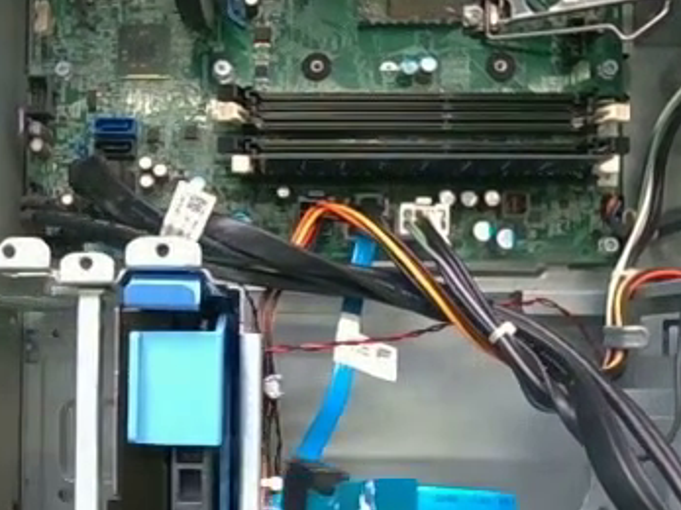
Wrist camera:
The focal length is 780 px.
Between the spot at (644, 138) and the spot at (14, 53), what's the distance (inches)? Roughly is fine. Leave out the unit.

10

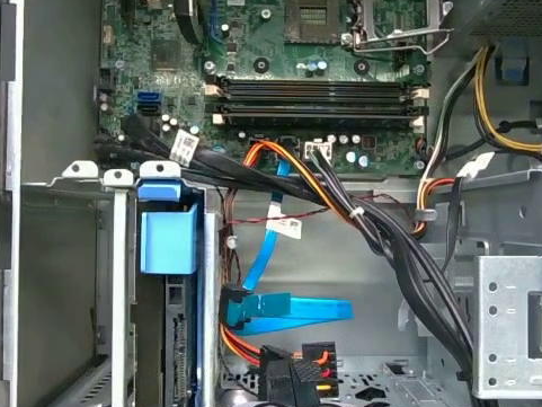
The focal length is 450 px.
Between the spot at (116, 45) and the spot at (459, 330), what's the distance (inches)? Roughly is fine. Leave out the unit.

12

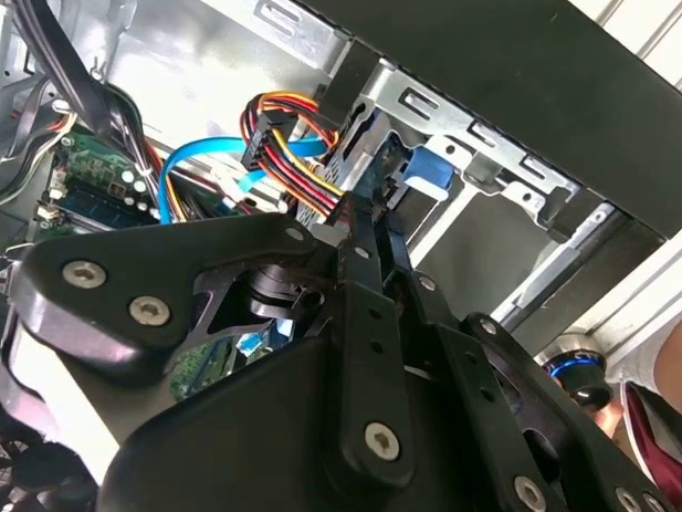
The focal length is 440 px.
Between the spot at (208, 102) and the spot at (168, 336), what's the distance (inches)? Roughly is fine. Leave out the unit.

10

